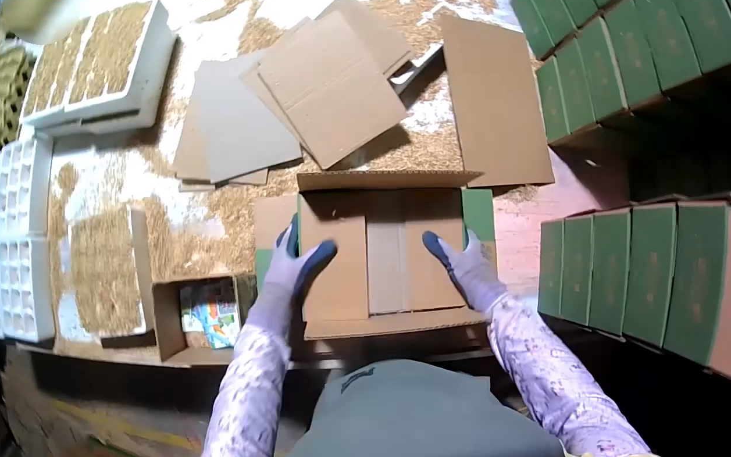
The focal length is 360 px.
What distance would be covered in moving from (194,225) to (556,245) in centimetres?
70.9

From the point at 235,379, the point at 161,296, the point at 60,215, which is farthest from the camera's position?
the point at 60,215

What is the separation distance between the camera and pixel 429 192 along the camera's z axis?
1.745ft

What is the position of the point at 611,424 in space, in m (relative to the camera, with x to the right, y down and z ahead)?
(0.243, 0.189, 0.251)

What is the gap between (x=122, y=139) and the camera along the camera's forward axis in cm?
64.4

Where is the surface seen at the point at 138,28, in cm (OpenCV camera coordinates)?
(-44.1, -39.9, 50.9)

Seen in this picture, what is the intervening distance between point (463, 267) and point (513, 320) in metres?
0.109

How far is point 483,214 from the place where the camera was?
2.100 ft

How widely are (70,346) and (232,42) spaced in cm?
76.7

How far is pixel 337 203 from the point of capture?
51.2 cm

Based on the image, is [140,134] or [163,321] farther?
[140,134]

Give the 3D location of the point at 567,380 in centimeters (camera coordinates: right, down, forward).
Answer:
(23.4, 17.2, 33.7)

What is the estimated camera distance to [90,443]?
1.159 meters

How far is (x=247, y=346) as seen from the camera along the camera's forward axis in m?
0.411

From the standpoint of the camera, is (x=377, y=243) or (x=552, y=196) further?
(x=552, y=196)

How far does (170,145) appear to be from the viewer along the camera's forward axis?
2.114 feet

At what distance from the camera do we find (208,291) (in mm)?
604

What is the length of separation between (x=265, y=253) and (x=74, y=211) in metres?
0.506

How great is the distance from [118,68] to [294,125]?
37.6cm

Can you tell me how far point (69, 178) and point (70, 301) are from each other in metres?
0.279

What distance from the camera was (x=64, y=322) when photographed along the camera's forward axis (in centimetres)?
58.1

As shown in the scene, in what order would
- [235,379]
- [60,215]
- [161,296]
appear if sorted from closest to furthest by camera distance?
[235,379], [161,296], [60,215]

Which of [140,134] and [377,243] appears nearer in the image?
[377,243]
